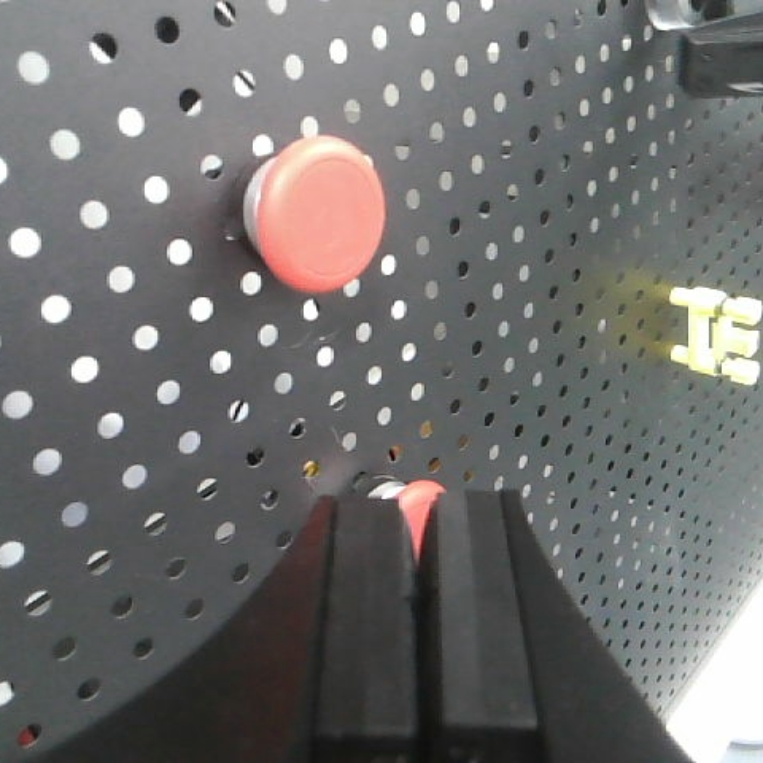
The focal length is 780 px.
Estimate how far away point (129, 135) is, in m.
0.18
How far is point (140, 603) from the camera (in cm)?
21.4
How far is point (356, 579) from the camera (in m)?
0.09
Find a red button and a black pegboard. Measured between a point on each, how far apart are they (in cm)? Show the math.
Red button: pixel (315, 212), depth ≈ 19.8 cm
Black pegboard: pixel (86, 399), depth ≈ 19.1 cm
Offset in the image plane ≈ 7.2 cm
Depth offset = 19.8 − 19.1 = 0.7 cm
Distance = √(offset in the image plane² + depth offset²) = √(7.2² + 0.7²) = 7.2 cm
